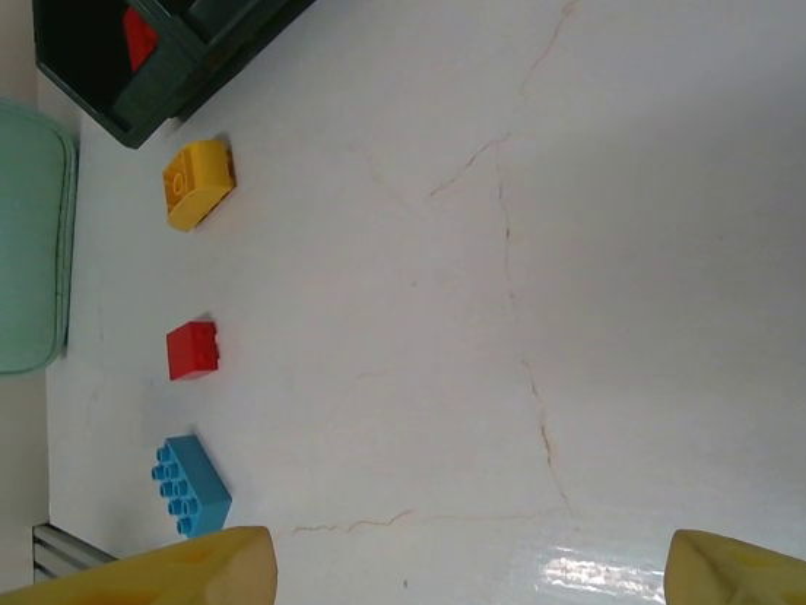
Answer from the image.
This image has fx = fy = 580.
In OpenGL-style texture coordinates with v = 0 at the bottom of the image, which has the smaller v, the yellow lego seen at (197, 176) or the studded blue brick seen at (197, 497)? The studded blue brick
If the camera wanted to lean toward the yellow lego seen at (197, 176), which way would it lean, right or left? Left
